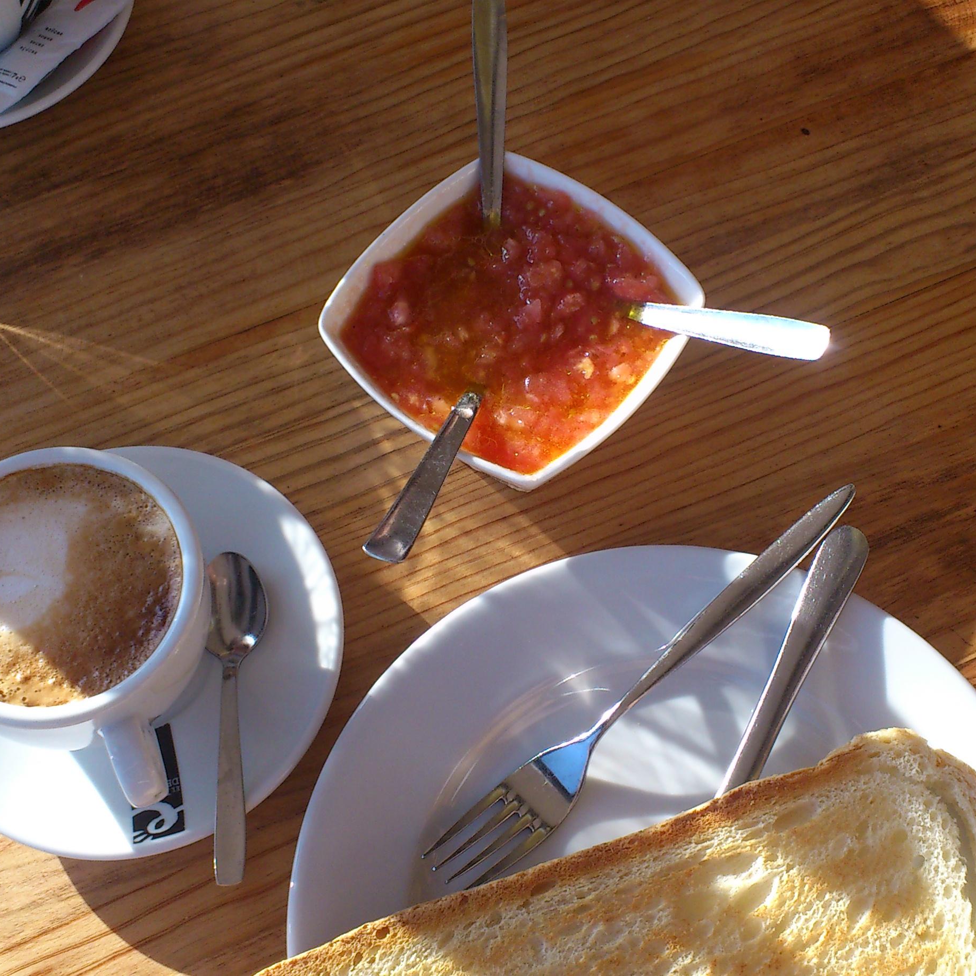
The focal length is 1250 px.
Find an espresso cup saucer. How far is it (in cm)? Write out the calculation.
Position in the image: (189, 728)
Edges: (5, 836), (325, 554)
Size in pixels = √((325 - 5)² + (836 - 554)²) = 427 px
Real size ≈ 13.0 cm
Depth = focal length · real size / size in pixels = 1250 · 13.0 / 427 = 38.1 cm
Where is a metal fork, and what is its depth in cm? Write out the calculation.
Position in the image: (571, 759)
Edges: (446, 881), (852, 485)
Size in pixels = √((852 - 446)² + (881 - 485)²) = 567 px
Real size ≈ 17.4 cm
Depth = focal length · real size / size in pixels = 1250 · 17.4 / 567 = 38.4 cm
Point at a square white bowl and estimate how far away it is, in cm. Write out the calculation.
Position in the image: (429, 216)
Edges: (331, 292), (699, 306)
Size in pixels = √((699 - 331)² + (306 - 292)²) = 368 px
Real size ≈ 11.9 cm
Depth = focal length · real size / size in pixels = 1250 · 11.9 / 368 = 40.4 cm
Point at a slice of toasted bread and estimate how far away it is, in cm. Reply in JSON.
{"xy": [749, 886], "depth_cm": 37.2}
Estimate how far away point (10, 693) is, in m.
0.343
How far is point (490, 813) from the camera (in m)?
0.385
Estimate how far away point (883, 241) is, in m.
0.452
